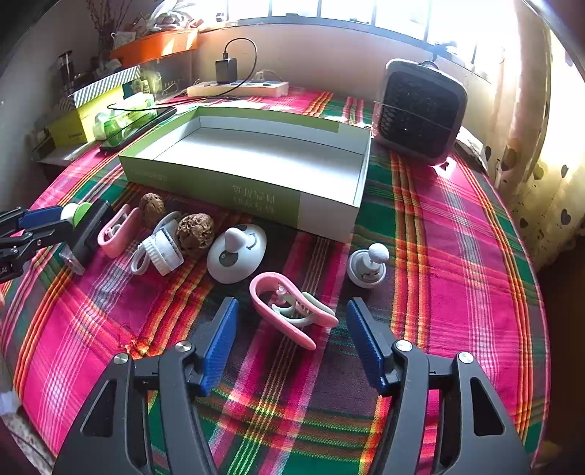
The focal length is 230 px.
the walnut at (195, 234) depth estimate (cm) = 12.7
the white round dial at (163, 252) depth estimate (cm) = 12.0
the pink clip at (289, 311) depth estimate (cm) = 11.2
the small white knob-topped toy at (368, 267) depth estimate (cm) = 12.6
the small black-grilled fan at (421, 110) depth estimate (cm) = 20.0
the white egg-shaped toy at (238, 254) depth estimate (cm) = 12.5
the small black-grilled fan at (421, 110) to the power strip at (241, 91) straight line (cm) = 37.8
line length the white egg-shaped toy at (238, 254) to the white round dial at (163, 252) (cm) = 4.8
